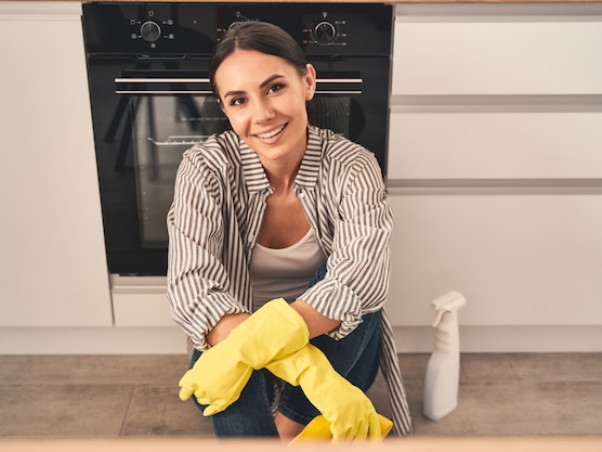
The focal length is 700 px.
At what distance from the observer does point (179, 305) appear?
1251 millimetres

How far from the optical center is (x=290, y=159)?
4.61 feet

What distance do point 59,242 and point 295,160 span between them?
2.24 ft

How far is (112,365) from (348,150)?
3.01 feet

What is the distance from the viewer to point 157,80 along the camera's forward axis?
158 centimetres

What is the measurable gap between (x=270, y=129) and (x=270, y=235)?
26cm

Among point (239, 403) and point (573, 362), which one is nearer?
point (239, 403)

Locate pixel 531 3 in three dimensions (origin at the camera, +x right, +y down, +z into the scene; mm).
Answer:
(507, -489, 1553)

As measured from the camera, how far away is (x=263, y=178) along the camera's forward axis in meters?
1.41

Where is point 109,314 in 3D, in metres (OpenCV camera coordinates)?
(-0.49, 0.23, 1.82)

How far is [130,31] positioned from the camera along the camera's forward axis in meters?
1.54

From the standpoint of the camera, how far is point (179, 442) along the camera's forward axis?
19.5 inches

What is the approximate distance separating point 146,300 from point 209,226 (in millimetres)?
567

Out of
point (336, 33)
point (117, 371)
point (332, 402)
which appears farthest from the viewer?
point (117, 371)

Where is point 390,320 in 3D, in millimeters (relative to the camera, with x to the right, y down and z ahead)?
(233, 245, 1835)

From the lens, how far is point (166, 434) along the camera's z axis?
5.35 ft

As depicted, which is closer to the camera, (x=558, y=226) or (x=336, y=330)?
(x=336, y=330)

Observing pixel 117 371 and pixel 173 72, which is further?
pixel 117 371

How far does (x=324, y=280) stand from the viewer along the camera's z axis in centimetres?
129

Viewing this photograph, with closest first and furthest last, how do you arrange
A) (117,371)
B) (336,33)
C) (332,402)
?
(332,402) → (336,33) → (117,371)

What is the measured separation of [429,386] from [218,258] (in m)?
0.63

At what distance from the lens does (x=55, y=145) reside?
1.64 m

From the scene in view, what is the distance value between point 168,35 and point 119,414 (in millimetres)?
897
